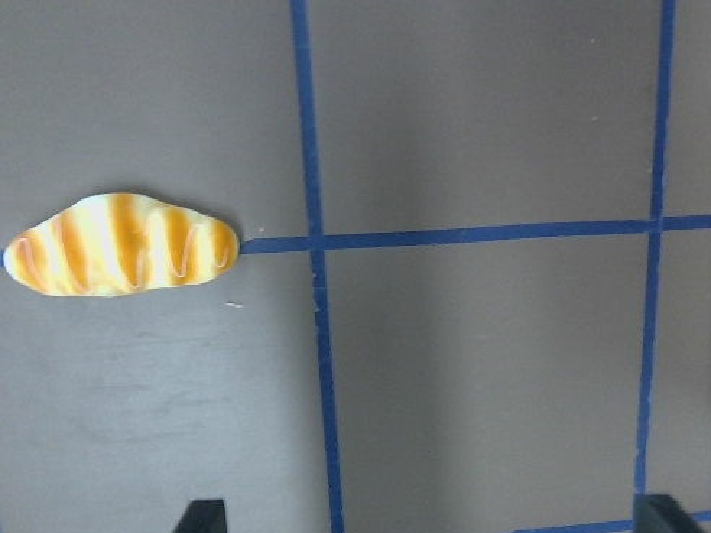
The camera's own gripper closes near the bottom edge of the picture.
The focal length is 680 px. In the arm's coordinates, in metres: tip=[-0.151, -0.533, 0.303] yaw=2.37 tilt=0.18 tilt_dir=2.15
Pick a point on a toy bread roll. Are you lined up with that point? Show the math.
Toy bread roll: pixel (117, 244)
Spot straight below the gripper: (325, 290)
Gap right in the picture ≈ -0.129 m
Gap up in the picture ≈ 0.039 m
Picture right, in the arm's axes = (cos(yaw), sin(yaw)) = (cos(2.37), sin(2.37)) = (-0.717, 0.697)
Picture up, in the arm's axes = (-sin(yaw), cos(yaw)) = (-0.697, -0.717)
Move = gap right × picture right + gap up × picture up = -0.129 × (-0.717, 0.697) + 0.039 × (-0.697, -0.717) = (0.065, -0.118) m
Goal = tip + move = (-0.151, -0.533) + (0.065, -0.118) = (-0.086, -0.651) m
Length of the move = √(0.065² + (-0.118)²) = 0.135 m
Lined up (within 0.02 m)? 0.135 ≥ 0.02, so no
